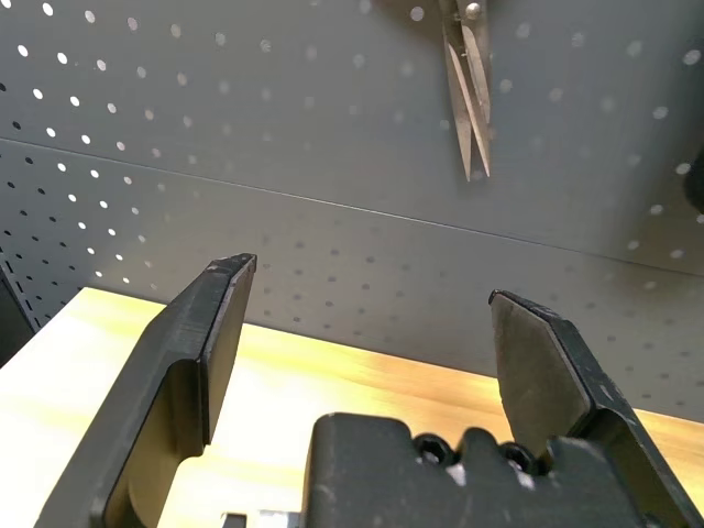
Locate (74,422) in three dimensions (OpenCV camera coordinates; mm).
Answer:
(-175, 99, 276)

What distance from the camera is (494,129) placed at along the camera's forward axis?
0.704ft

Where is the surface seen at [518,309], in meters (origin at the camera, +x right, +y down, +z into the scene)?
(0.042, 0.011, 0.108)

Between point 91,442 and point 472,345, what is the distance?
286mm

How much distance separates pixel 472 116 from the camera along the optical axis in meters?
0.202

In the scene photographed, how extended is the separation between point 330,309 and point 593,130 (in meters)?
0.197

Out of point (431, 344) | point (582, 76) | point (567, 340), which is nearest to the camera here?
point (567, 340)

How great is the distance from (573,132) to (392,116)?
8.9 centimetres

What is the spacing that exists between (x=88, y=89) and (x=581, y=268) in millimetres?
300

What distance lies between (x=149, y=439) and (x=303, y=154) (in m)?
0.196

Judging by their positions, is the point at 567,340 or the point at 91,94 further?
the point at 91,94

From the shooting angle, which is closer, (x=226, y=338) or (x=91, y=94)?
(x=226, y=338)

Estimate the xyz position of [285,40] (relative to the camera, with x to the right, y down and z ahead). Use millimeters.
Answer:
(-30, -108, 205)

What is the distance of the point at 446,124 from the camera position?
0.711ft

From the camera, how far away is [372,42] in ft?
0.654

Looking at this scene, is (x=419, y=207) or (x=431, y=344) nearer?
(x=419, y=207)

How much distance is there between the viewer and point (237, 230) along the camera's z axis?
28.5 cm

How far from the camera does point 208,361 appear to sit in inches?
3.11

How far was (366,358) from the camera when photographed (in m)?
0.311

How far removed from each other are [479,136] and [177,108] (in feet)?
0.526

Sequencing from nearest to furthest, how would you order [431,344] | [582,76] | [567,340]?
[567,340]
[582,76]
[431,344]

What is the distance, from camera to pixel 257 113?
0.231m

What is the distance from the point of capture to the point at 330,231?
27.3 cm
